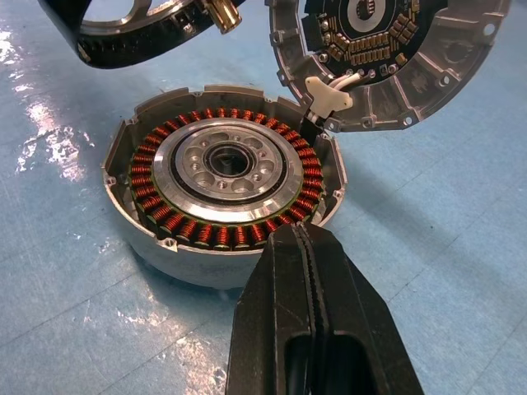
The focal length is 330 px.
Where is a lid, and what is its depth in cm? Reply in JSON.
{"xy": [423, 48], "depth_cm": 11.2}
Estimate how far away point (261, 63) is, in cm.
25.5
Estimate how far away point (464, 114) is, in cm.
23.2
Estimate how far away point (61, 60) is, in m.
0.232
